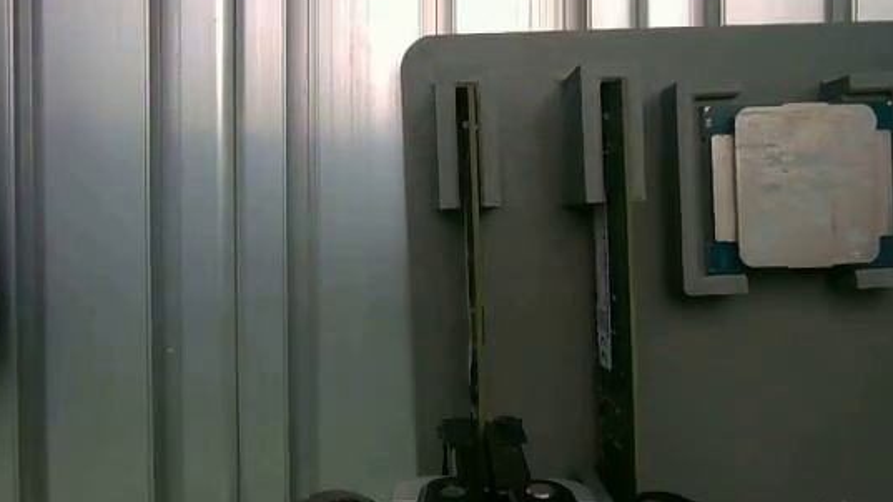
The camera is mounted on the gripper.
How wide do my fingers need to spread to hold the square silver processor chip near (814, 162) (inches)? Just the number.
1.7
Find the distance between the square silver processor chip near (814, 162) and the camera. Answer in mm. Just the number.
171
